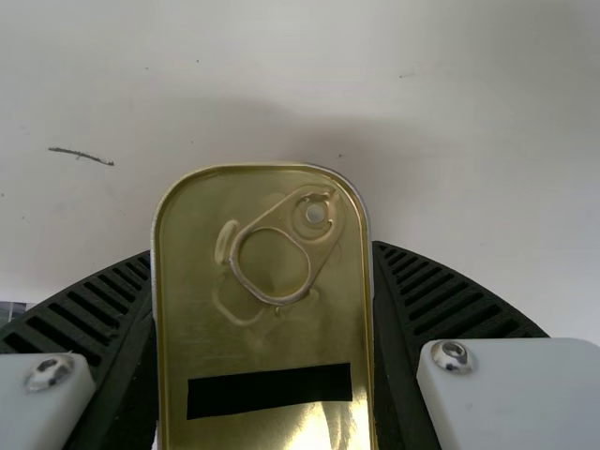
Between the spot at (97,345) and the spot at (84,16), which is further from where the shot was taken?
spot at (84,16)

Is there a gold tin in this image?
Yes.

